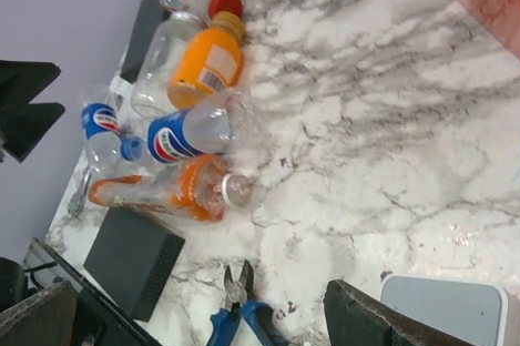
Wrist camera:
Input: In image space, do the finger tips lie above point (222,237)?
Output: no
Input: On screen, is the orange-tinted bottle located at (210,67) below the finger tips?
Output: no
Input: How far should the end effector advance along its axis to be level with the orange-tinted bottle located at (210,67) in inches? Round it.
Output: 14
